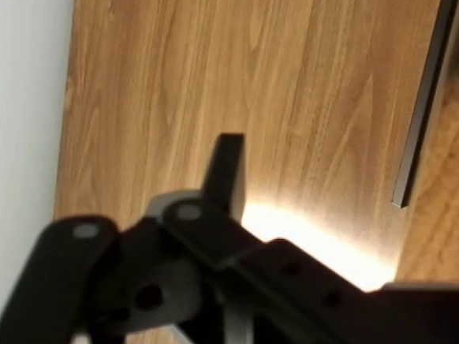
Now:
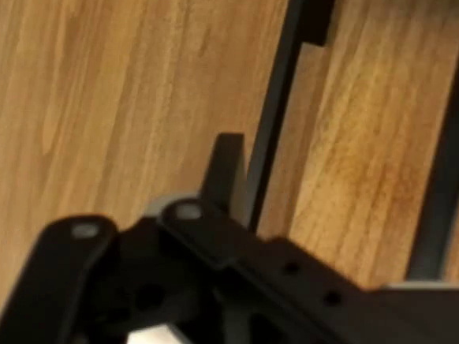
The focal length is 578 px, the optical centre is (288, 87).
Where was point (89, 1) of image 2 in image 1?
out of view
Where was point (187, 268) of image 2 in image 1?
on the gripper
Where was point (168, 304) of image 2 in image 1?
on the gripper
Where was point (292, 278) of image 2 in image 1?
on the gripper
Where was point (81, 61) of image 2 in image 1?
out of view
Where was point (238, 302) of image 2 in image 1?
on the gripper
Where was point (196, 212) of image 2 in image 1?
on the gripper
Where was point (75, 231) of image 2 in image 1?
on the gripper
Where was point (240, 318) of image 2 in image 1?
on the gripper
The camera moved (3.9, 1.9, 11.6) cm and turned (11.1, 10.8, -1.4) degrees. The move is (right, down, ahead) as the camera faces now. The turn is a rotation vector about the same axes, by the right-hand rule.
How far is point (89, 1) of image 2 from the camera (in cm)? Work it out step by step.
In image 1: out of view, so can't triangulate
Depth: about 42.2 cm
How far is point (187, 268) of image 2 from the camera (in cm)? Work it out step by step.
In image 1: it moves with the camera, so can't triangulate
Depth: about 10.9 cm
